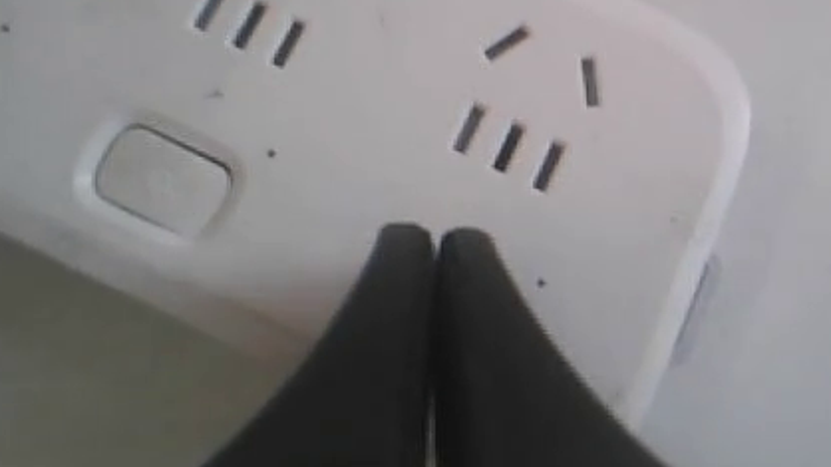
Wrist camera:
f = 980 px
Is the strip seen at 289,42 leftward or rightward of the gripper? In this image, the strip seen at 289,42 sits on the gripper's left.
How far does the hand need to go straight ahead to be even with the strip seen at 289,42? Measured along the approach axis, the fingertips are short of the strip seen at 289,42 by 33 mm.
